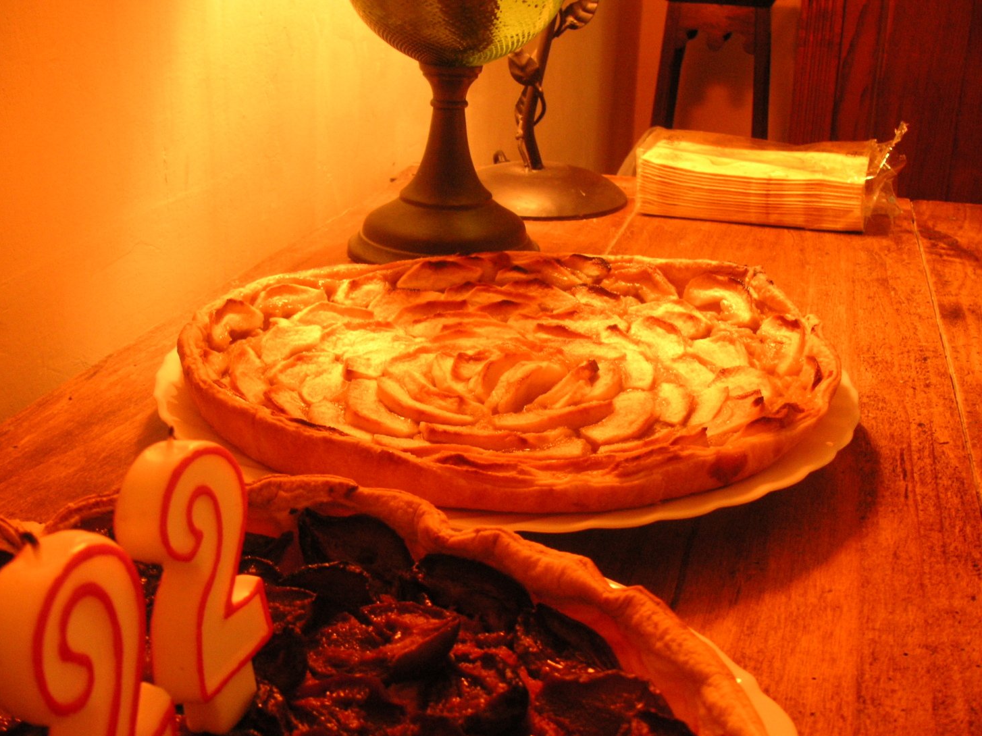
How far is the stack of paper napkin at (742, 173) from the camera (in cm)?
90.6
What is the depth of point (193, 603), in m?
0.30
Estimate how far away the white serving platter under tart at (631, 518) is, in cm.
51.3
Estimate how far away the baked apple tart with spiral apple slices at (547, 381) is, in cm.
58.2
